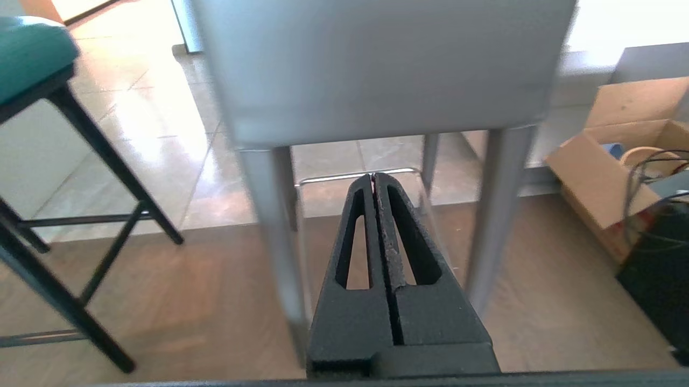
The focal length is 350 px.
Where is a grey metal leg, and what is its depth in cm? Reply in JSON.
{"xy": [508, 148], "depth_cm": 44.8}
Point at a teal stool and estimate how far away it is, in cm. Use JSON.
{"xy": [39, 51], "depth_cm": 56.9}
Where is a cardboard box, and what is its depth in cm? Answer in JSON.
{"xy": [630, 121], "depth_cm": 95.9}
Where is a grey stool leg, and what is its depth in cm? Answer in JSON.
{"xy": [429, 155], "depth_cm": 92.8}
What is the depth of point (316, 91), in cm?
36.6
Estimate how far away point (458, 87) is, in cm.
38.1
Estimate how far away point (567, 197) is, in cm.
107.1
